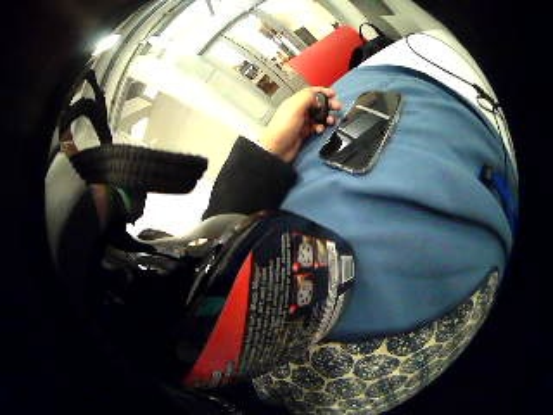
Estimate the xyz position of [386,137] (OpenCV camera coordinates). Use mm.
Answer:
(114, -67, 106)

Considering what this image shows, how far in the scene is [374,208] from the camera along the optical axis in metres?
0.10

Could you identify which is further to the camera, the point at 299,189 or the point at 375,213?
the point at 299,189

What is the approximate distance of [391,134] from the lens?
0.360ft

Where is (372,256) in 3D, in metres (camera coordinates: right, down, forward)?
(0.078, 0.049, 0.091)

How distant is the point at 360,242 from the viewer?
10.2 centimetres

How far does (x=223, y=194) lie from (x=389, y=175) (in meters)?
0.18

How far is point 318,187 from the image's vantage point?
0.497ft

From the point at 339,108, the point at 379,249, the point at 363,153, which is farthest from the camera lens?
the point at 339,108

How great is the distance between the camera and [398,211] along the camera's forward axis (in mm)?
86

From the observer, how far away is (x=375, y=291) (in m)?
0.08

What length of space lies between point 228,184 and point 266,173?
0.163 ft

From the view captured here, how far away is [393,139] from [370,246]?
11.8 cm

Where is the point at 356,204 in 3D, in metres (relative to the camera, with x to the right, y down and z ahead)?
(0.074, 0.005, 0.116)

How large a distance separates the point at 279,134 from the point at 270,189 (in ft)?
0.25

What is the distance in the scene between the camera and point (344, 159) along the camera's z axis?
13.2 cm

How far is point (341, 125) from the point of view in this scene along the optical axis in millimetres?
153

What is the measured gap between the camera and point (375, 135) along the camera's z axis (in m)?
0.12

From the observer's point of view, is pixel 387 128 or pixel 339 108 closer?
pixel 387 128

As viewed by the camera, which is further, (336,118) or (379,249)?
(336,118)

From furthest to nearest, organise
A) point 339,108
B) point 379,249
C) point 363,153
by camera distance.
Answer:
1. point 339,108
2. point 363,153
3. point 379,249

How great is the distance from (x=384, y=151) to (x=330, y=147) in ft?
0.21

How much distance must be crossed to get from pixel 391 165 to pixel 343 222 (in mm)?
75
